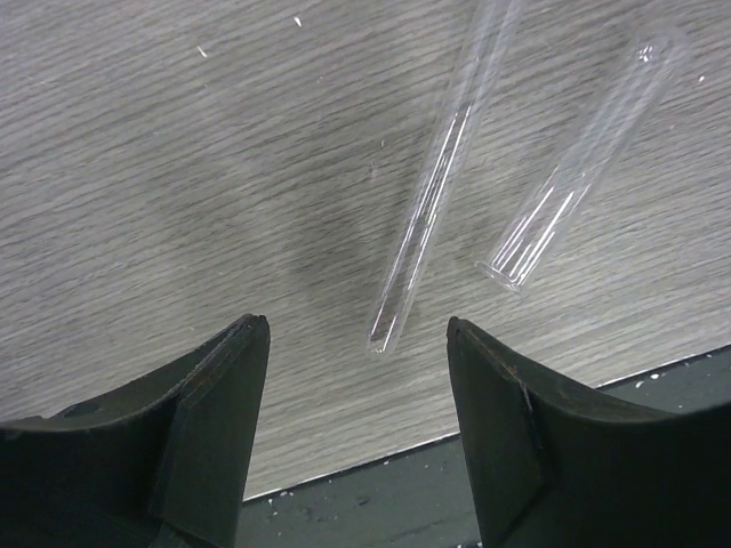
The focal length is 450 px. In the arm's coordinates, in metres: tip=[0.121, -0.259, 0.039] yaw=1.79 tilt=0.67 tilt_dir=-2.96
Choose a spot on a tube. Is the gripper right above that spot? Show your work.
Tube: at (658, 51)
Going straight down, the gripper lands at: (355, 307)
Error right in the image ≈ 0.107 m
Error up in the image ≈ 0.094 m
Image right, in the arm's axes = (cos(yaw), sin(yaw)) = (cos(1.79), sin(1.79)) = (-0.217, 0.976)
Image up, in the arm's axes = (-sin(yaw), cos(yaw)) = (-0.976, -0.217)
Move = error right · image right + error up · image up = 0.107 · (-0.217, 0.976) + 0.094 · (-0.976, -0.217) = (-0.115, 0.084) m
New position = tip + move = (0.121, -0.259) + (-0.115, 0.084) = (0.006, -0.175) m
Distance to move = √((-0.115)² + 0.084²) = 0.142 m
Lined up (within 0.02 m)? 0.142 ≥ 0.02, so no
